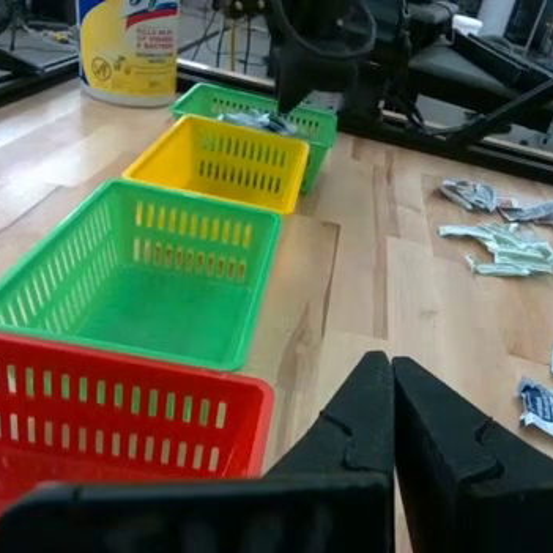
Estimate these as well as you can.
In the wrist view, how should the gripper be shifted to sit in line with the red bin at <0, 411>? Reply in plain English.
Answer: 6.7 inches left and 3.0 inches down should do it.
Along the direction of approach, how far does the red bin at <0, 411> lie ahead of the tips? Reply in plain English.
Answer: 3.9 inches.
